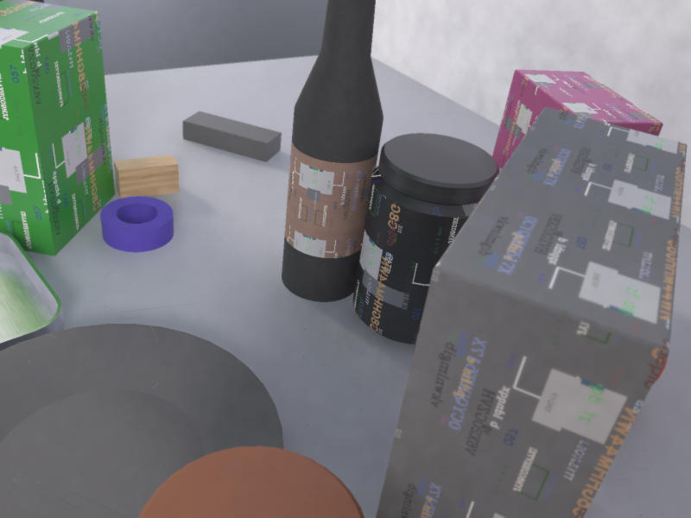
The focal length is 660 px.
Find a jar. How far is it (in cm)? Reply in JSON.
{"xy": [414, 224], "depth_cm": 40.7}
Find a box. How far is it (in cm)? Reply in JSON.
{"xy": [542, 328], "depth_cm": 16.9}
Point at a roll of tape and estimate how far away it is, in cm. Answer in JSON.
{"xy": [137, 233], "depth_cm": 50.9}
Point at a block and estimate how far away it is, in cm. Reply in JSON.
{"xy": [231, 135], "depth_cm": 67.2}
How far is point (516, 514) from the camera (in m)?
0.204
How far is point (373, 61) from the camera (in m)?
0.991
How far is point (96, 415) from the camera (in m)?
0.376
